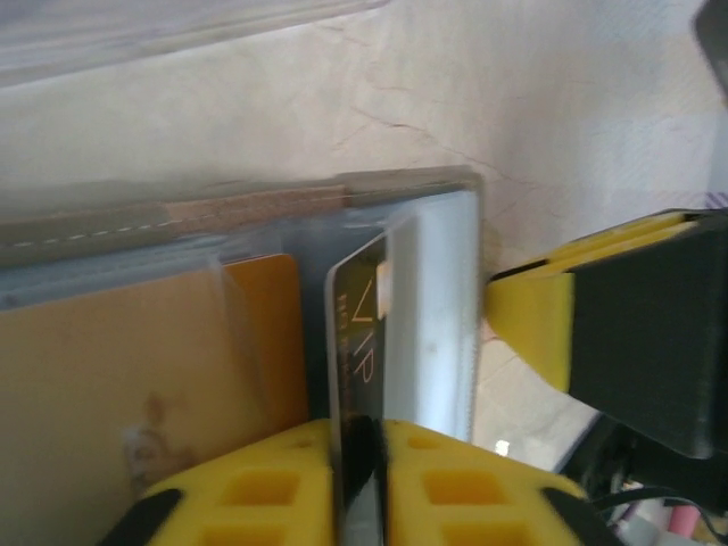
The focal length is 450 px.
Assuming the pale pocket @ (x=444, y=284) and the orange card @ (x=264, y=330) were identical in real size, which would cover more pixels, the pale pocket @ (x=444, y=284) or the orange card @ (x=264, y=330)?
Answer:
the orange card
If the photo were rotated 90 degrees clockwise, would the pale pocket @ (x=444, y=284) appear above or below the orange card @ (x=264, y=330)?
Answer:
below
Would the black card @ (x=362, y=330) need a longer hook than the pale pocket @ (x=444, y=284) to pull it in to the camera?
Answer:
no
If crop_x is updated from the orange card @ (x=264, y=330)'s center x to the pale pocket @ (x=444, y=284)'s center x, does the crop move toward the right or left?
Answer:
right
